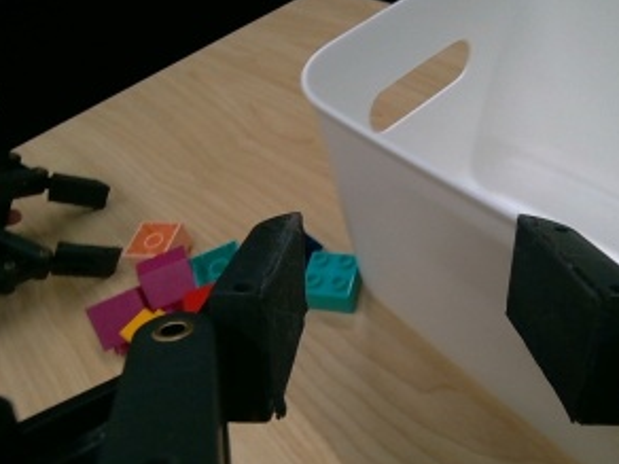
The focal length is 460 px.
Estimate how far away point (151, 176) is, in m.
0.403
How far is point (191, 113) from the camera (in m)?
0.460
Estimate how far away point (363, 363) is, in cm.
26.1
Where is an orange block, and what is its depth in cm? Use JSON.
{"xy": [160, 236], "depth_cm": 32.0}
